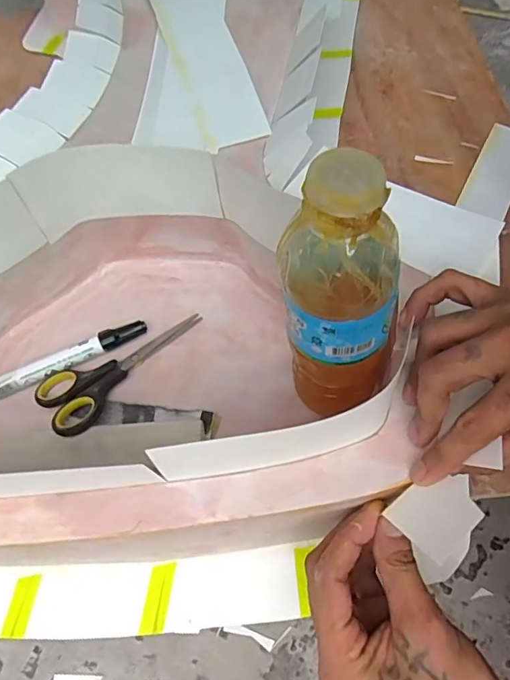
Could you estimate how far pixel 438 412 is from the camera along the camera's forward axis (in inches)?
9.75

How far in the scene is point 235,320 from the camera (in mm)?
421

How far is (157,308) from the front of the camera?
1.423 feet

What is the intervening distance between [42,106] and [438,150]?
42.0 centimetres

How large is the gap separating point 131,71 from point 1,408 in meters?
0.33

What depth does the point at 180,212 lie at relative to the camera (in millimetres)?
397

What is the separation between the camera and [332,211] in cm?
19.0

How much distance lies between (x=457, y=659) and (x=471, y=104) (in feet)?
1.97

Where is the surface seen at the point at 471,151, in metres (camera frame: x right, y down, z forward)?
(0.253, -0.220, 0.560)

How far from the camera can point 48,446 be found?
0.37m

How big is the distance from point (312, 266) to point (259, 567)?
25.5 centimetres

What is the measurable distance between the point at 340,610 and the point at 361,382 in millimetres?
132

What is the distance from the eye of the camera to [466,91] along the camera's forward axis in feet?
1.99

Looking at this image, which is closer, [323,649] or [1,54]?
[323,649]

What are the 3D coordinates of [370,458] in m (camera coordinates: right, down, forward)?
(0.065, 0.066, 0.276)

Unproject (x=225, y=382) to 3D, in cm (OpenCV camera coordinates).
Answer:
(-2.2, 3.3, 39.4)

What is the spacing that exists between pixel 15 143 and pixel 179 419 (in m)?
0.26

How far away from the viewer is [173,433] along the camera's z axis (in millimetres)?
365

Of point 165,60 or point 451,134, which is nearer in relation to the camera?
point 165,60

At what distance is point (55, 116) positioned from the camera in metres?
0.44

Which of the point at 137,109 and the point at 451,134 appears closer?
the point at 137,109

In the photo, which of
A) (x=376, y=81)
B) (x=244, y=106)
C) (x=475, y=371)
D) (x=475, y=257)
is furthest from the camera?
(x=376, y=81)

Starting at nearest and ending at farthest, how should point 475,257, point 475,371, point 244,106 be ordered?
point 475,371
point 475,257
point 244,106
